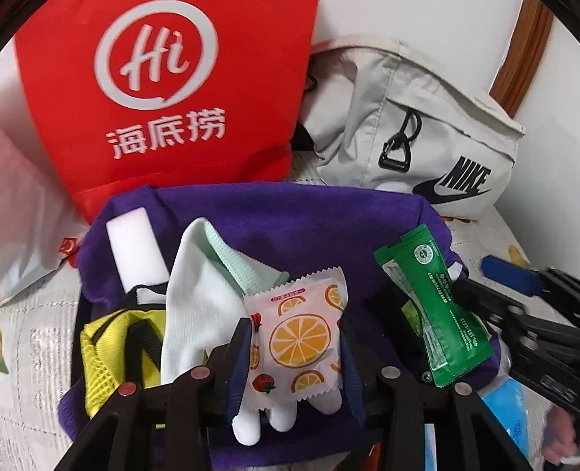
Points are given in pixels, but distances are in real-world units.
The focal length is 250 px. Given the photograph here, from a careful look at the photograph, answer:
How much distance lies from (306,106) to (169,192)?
151 millimetres

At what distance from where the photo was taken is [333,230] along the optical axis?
24.1cm

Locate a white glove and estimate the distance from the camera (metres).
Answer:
(200, 301), 0.118 metres

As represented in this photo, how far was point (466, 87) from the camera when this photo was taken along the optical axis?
0.606 ft

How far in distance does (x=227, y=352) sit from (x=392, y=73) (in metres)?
0.24

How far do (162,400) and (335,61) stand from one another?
0.888 ft

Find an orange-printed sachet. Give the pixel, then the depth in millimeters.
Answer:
(297, 341), 110 millimeters

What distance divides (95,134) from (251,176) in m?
0.15

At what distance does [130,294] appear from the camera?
117 millimetres

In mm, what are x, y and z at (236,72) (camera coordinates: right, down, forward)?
(-38, -119, 149)

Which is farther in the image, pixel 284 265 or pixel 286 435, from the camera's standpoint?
pixel 284 265

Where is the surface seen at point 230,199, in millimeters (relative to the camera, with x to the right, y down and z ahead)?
(-52, -32, 215)

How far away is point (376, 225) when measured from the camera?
0.25 meters

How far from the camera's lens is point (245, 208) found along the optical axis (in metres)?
0.22

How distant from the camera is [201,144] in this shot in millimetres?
187

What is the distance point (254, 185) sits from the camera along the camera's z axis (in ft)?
0.71

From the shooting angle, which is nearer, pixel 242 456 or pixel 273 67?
pixel 242 456

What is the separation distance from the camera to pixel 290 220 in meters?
0.24

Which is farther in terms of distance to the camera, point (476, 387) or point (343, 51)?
point (343, 51)
